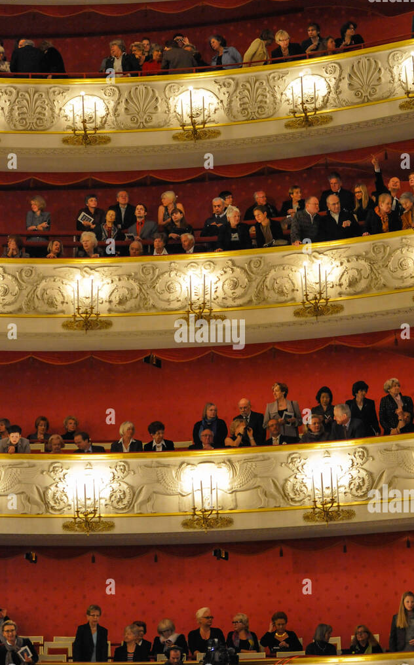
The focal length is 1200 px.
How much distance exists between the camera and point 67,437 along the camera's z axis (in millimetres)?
15584

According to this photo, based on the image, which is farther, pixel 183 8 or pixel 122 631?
pixel 183 8

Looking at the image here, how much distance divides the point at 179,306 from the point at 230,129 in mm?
2772

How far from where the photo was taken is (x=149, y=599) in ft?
51.6

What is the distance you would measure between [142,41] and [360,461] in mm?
7345

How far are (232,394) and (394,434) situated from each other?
3291 mm

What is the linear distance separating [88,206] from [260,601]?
5.74 m

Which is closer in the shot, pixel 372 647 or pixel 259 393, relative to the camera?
pixel 372 647

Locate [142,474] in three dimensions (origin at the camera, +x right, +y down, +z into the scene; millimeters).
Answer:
(-791, 1746, 14642)

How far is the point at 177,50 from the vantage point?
17359 millimetres

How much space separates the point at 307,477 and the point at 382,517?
3.34ft

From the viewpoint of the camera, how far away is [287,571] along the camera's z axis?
51.2 feet

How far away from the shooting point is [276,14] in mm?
18832

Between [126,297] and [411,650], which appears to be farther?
[126,297]

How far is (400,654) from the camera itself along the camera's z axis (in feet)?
41.6

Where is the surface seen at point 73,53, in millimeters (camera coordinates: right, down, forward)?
(-2150, -4482, 19343)

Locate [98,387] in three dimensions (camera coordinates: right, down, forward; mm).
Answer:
(-1539, 777, 16990)

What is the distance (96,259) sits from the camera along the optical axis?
1595 cm

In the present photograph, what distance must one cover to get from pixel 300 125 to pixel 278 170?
52.0 inches

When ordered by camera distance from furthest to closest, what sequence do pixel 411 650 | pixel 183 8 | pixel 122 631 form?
pixel 183 8
pixel 122 631
pixel 411 650

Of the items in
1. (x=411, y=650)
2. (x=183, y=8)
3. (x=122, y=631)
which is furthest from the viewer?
(x=183, y=8)

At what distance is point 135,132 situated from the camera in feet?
55.8

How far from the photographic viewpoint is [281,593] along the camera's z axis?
15534 mm
